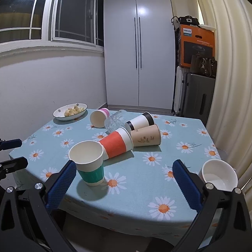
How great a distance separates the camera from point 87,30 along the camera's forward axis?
110.9 cm

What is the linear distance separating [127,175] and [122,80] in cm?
158.2

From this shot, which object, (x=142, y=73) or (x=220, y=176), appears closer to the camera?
(x=220, y=176)

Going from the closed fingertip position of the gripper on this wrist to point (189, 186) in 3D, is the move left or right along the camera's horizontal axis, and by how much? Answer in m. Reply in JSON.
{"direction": "right", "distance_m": 0.050}

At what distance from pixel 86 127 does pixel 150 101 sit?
1.358 metres

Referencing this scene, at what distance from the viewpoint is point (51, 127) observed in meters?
0.510

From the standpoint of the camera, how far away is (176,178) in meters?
0.098

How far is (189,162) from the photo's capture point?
0.304 metres

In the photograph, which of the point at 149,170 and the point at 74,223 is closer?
the point at 149,170

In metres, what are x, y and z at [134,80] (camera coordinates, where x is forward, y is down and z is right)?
(1.615, -0.640, 0.122)

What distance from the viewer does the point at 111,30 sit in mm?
1306

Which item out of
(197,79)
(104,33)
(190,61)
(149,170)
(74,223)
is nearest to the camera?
(149,170)

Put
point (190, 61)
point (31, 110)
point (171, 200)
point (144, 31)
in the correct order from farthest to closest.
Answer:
point (144, 31) → point (190, 61) → point (31, 110) → point (171, 200)

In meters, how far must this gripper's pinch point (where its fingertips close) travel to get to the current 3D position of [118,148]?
0.194

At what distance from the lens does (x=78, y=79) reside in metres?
1.152

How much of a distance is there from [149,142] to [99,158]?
7.29 inches

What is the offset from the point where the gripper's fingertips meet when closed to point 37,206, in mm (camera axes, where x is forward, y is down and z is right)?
(-85, 8, -51)

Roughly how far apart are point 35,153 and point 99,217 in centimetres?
31.7

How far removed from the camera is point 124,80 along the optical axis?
5.392 feet

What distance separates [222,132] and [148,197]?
42.99 inches

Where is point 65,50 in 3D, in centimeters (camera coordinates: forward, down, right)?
(84.9, -72.2, -56.1)

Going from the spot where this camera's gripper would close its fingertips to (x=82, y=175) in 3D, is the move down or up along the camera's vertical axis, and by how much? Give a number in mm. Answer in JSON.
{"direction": "down", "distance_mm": 66}

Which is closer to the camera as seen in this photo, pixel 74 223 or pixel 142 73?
pixel 74 223

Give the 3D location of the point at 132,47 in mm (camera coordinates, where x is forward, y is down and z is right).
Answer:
(1381, -1083, 97)

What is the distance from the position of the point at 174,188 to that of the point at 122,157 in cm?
17.0

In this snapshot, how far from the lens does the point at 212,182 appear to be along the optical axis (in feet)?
0.706

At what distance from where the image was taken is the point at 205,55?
93.6 centimetres
